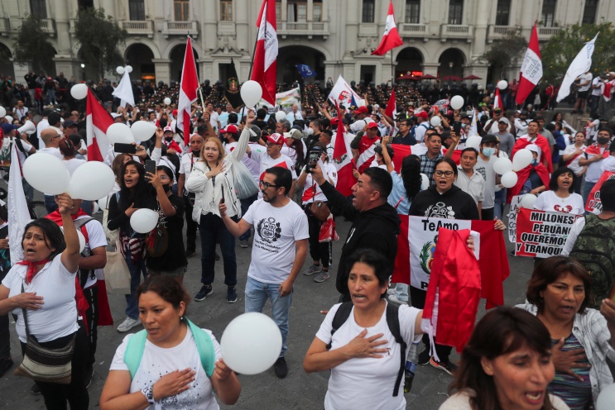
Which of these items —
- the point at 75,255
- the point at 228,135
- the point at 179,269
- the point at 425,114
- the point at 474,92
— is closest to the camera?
the point at 75,255

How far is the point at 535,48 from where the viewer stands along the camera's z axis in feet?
30.1

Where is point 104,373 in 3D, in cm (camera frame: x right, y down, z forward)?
(-174, 145, 393)

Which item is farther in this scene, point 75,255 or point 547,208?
point 547,208

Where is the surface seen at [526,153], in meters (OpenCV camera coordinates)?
(2.68, -0.64, 5.67)

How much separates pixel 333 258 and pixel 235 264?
1.94m

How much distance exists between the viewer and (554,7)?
3571 cm

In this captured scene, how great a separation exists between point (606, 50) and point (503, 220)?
17.2 m

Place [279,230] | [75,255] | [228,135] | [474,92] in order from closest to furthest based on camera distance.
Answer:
[75,255] < [279,230] < [228,135] < [474,92]

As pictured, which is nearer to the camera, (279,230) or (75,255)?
(75,255)

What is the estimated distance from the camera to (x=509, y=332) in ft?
5.31

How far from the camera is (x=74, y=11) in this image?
33439mm

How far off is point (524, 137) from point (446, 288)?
6331mm

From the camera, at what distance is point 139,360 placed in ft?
6.63

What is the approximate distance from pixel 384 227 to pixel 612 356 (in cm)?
149

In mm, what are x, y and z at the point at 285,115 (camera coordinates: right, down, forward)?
(-522, -2092, 10754)

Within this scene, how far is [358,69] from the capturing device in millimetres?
35147

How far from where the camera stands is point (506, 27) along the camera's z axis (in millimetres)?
35021

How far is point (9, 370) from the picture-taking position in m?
3.94

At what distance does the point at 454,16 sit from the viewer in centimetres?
3615

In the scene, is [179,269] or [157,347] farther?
[179,269]

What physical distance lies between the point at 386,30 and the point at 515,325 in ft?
38.1

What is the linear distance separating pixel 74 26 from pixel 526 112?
95.9 feet
